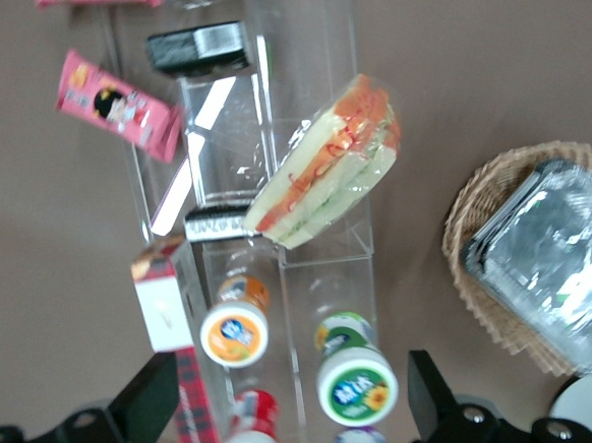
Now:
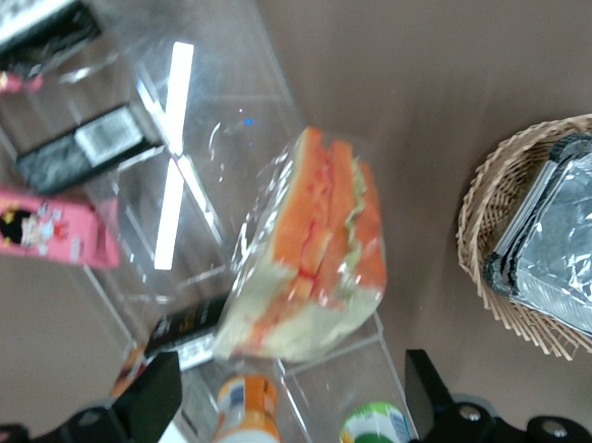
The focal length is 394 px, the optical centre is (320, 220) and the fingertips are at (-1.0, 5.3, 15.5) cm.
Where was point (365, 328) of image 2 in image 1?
[360, 246]
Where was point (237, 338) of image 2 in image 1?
[272, 203]
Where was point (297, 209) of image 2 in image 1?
[351, 101]
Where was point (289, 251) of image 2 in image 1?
[344, 113]
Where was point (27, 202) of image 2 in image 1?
[123, 87]
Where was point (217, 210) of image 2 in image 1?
[271, 127]
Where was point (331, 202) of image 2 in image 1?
[371, 109]
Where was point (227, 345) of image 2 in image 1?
[259, 214]
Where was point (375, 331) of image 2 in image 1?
[367, 252]
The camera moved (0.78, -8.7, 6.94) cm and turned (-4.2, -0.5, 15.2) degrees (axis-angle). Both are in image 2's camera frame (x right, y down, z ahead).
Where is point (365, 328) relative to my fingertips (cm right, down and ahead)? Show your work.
Match in image 1: (360, 246)
Lens distortion: small
Corrected for the turn = (360, 246) rotated by (4.2, 0.5, -15.2) degrees = (365, 206)
Shift in y = 206 - 328 = -122 px
Pixels from centre = 206 - 220 = -14 px
Depth = (focal length * move down - pixels from centre * move ahead) / shift = (394 * (-8.7) - (-14) * 6.94) / (-122) = (-3427.8 - (-97.16)) / (-122) = -3330.64 / (-122) = 27.3 cm
Right of the camera = (x - centre x) * depth / focal length = (365 - 320) * 27.3 / 394 = 3.1 cm
Down from the camera = (y - centre y) * depth / focal length = (328 - 220) * 27.3 / 394 = 7.5 cm
Offset = (right, down, depth) - fingertips = (3.1, 7.5, 27.3) - (-1.0, 5.3, 15.5) = (4.1, 2.2, 11.8) cm
Would closing now pinch that exact spot? no
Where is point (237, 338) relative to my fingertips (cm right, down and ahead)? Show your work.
Match in image 1: (272, 203)
Lens distortion: small
Corrected for the turn = (272, 203) rotated by (4.2, 0.5, -15.2) degrees = (269, 187)
Shift in y = 187 - 338 = -151 px
Pixels from centre = 187 - 220 = -33 px
Depth = (focal length * move down - pixels from centre * move ahead) / shift = (394 * (-8.7) - (-33) * 6.94) / (-151) = (-3427.8 - (-229.02)) / (-151) = -3198.78 / (-151) = 21.2 cm
Right of the camera = (x - centre x) * depth / focal length = (237 - 320) * 21.2 / 394 = -4.5 cm
Down from the camera = (y - centre y) * depth / focal length = (338 - 220) * 21.2 / 394 = 6.3 cm
Offset = (right, down, depth) - fingertips = (-4.5, 6.3, 21.2) - (-1.0, 5.3, 15.5) = (-3.5, 1.0, 5.7) cm
Would closing now pinch that exact spot? no
